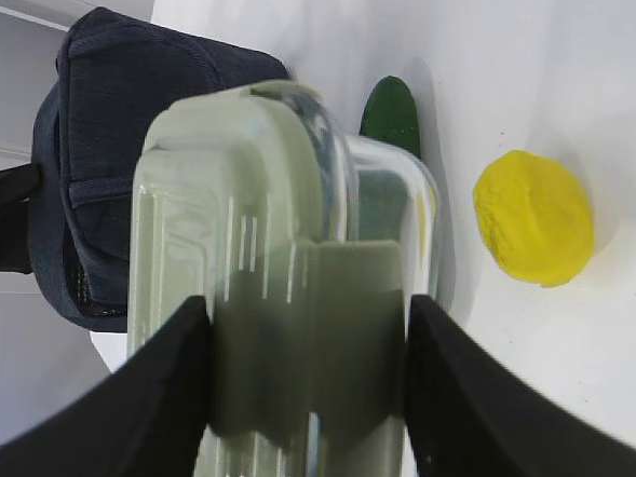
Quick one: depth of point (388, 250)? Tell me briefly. The distance between the lens and point (388, 250) is 0.106m.
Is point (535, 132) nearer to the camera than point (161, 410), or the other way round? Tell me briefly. Of point (161, 410) and point (535, 132), the camera is closer to point (161, 410).
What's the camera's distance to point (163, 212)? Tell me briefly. From the viewpoint of this photo, point (163, 212) is 0.148m away.
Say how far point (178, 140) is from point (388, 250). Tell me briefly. The distance of point (178, 140) from point (388, 250) is about 0.069m.
